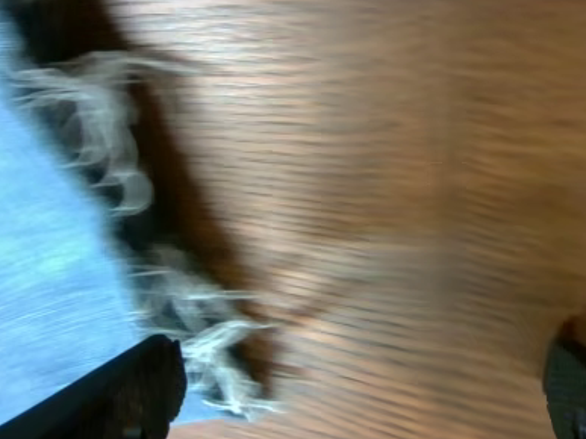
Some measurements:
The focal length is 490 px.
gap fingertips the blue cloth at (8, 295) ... 11.0 cm
